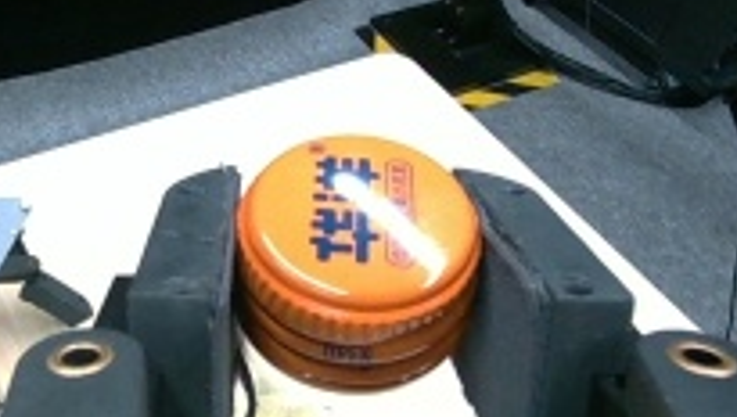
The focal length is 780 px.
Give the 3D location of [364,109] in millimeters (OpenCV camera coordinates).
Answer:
(-5, -82, 647)

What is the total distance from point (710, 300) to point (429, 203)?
147.1 cm

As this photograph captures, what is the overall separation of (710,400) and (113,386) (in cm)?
4.9

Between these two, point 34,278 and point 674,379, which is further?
point 34,278

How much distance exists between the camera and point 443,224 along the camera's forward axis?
0.089m

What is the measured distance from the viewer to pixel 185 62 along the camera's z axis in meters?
1.479

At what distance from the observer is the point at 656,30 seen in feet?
5.833

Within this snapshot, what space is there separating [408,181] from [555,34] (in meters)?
1.900

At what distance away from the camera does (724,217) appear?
158.6cm

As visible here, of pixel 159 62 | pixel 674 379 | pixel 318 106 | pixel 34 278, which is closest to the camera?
pixel 674 379

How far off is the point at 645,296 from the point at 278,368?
517 mm

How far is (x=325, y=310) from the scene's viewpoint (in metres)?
0.080

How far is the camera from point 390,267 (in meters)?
0.084

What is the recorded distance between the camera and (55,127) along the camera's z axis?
4.272ft

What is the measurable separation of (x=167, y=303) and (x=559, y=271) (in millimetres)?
39

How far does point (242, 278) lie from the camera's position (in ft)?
0.279

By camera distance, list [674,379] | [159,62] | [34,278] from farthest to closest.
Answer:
[159,62], [34,278], [674,379]

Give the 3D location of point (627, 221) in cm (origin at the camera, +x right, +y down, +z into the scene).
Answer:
(47.8, 2.2, 153.4)

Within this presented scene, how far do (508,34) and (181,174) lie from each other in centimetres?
136.1

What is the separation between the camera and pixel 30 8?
1246 mm

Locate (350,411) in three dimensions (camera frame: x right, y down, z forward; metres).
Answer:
(-0.002, 0.023, 0.091)

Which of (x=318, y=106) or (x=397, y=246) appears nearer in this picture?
(x=397, y=246)
